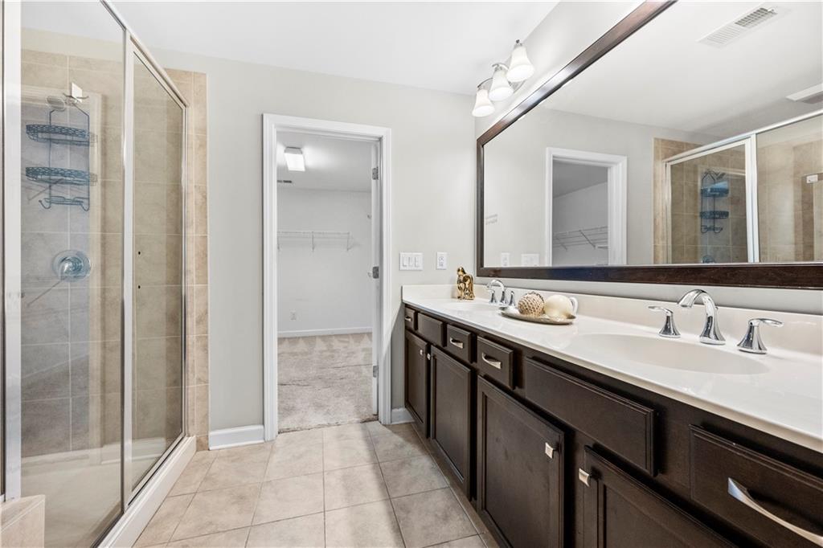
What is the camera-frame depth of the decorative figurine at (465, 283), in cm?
231.5
